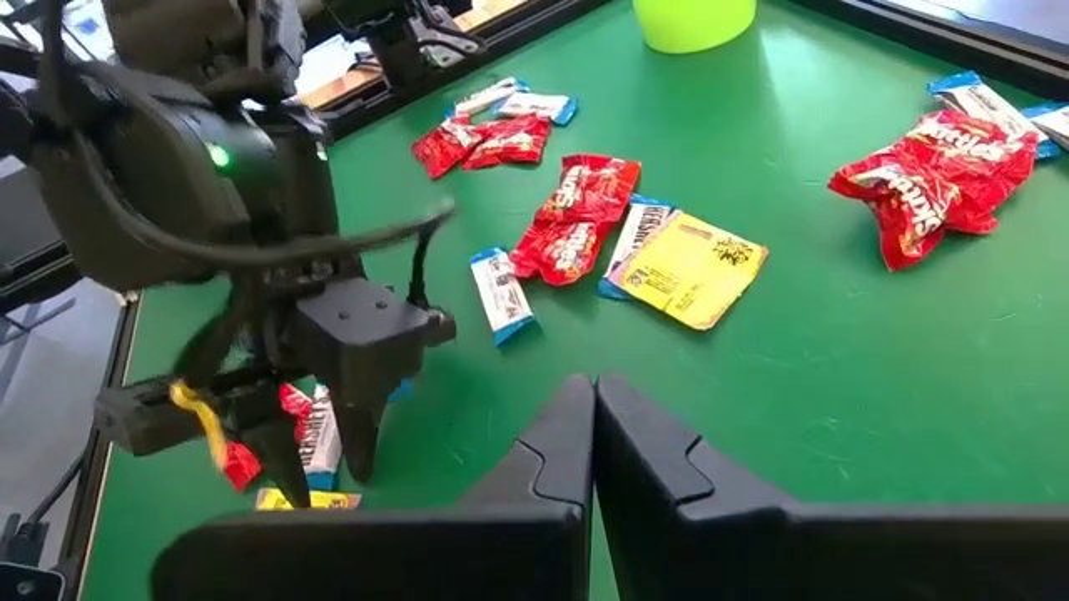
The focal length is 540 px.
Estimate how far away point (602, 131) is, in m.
0.492
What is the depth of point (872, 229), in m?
0.340
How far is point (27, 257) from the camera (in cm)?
64.9
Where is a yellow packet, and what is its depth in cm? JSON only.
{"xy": [692, 269], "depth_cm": 35.1}
